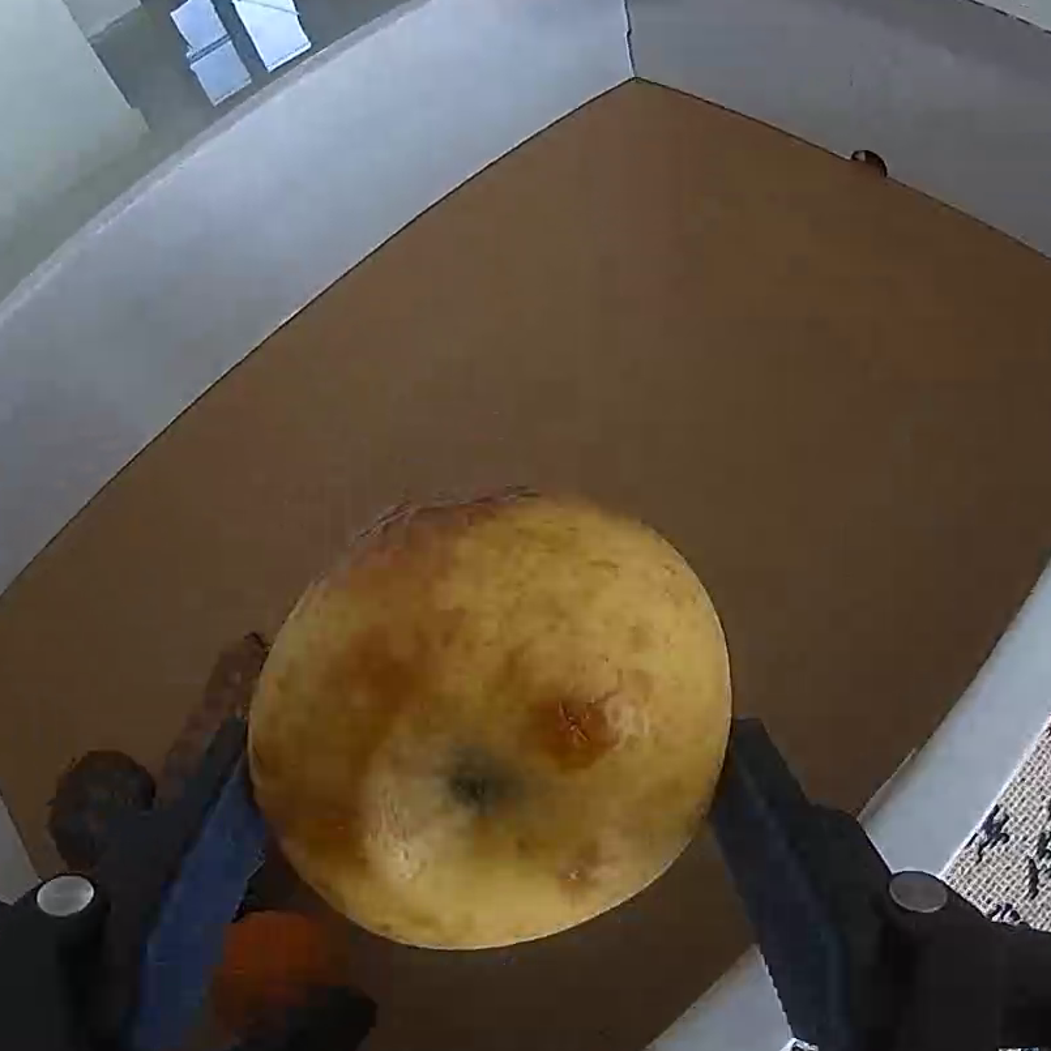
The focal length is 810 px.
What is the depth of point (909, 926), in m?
0.070
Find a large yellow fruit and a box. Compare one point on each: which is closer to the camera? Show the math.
Large yellow fruit: at (488, 720), depth ≈ 9.7 cm
Box: at (214, 178), depth ≈ 26.5 cm
Depths: 9.7 < 26.5
Answer: large yellow fruit
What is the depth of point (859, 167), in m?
0.296
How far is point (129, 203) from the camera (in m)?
0.248
